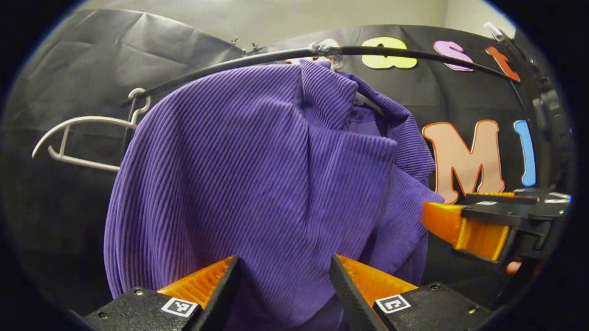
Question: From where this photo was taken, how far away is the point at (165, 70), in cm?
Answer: 51.2 cm.

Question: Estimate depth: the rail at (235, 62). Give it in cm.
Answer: 25.0 cm.

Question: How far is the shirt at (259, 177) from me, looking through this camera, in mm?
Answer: 129 mm.

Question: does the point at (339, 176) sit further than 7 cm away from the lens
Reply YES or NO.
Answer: YES.

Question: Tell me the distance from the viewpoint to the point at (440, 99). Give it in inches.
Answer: 20.2 in.

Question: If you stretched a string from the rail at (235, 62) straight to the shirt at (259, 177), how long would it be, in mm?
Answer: 234 mm.

